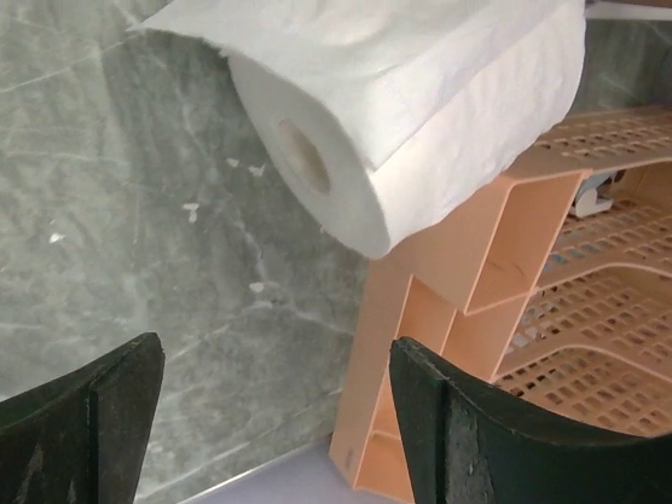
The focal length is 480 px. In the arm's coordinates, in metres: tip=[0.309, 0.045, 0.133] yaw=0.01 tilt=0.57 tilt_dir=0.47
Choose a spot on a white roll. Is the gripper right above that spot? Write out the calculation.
White roll: at (370, 208)
Spot straight below the gripper: (163, 188)
Offset right in the image ~ 0.051 m
Offset up in the image ~ 0.020 m (measured in the arm's xy plane; from this camera angle, the point appears below the landing spot)
Image right, in the arm's axes = (cos(yaw), sin(yaw)) = (cos(0.01), sin(0.01)) = (1.000, 0.010)
Image up, in the arm's axes = (-sin(yaw), cos(yaw)) = (-0.010, 1.000)
Move = offset right * image right + offset up * image up = 0.051 * (1.000, 0.010) + 0.020 * (-0.010, 1.000) = (0.051, 0.021) m
Goal = tip + move = (0.309, 0.045) + (0.051, 0.021) = (0.360, 0.066) m
Distance to move = sqrt(0.051**2 + 0.021**2) = 0.055 m
Lined up (within 0.02 m)? 0.055 >= 0.02, so no
